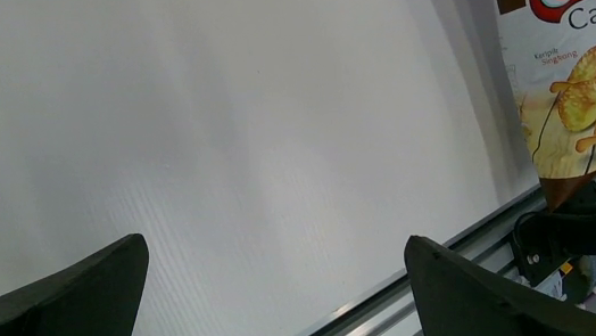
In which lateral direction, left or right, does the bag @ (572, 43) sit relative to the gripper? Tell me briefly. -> From what I can see, right.
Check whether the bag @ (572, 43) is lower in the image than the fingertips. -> No.
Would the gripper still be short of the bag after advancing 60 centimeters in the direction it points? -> No.
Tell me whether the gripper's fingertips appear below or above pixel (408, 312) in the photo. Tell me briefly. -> The gripper's fingertips appear above pixel (408, 312) in the photo.
